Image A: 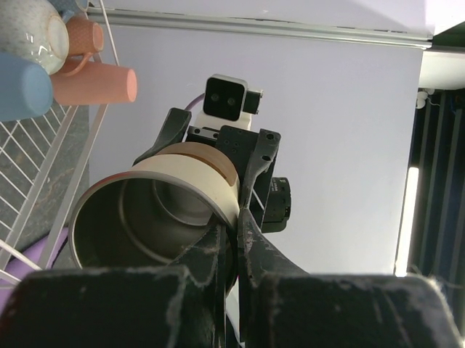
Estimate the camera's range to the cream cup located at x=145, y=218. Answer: around 16.4 centimeters
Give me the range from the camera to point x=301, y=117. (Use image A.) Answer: around 82.4 centimeters
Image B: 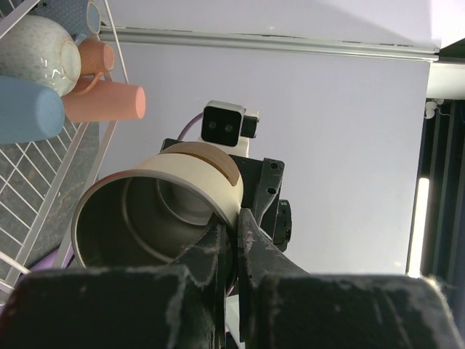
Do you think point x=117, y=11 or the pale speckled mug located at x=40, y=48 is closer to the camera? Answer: the pale speckled mug located at x=40, y=48
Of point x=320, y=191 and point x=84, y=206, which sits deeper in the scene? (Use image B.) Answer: point x=320, y=191
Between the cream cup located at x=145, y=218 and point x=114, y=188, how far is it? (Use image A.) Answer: around 2.7 centimeters
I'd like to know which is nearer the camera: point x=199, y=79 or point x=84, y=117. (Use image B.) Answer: point x=84, y=117
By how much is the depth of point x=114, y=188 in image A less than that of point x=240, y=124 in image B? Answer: 15.3 centimeters
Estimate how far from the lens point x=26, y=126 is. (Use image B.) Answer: around 28.0 centimeters
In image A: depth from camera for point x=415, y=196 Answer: around 206.9 centimeters
